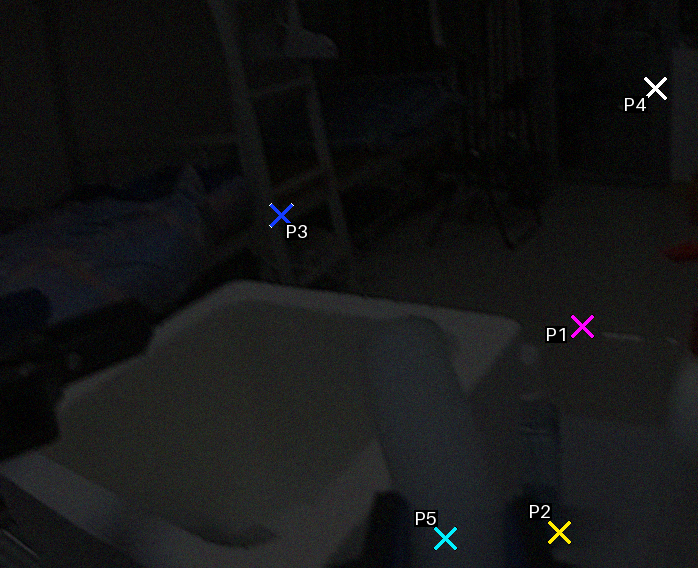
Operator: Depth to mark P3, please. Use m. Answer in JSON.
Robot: {"estimate_m": 2.19}
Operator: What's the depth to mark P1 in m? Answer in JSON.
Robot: {"estimate_m": 2.11}
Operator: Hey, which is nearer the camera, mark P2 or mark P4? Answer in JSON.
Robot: {"estimate": "mark P2"}
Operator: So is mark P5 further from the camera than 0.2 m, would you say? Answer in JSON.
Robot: {"estimate": false}
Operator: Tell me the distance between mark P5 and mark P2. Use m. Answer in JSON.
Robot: {"estimate_m": 0.28}
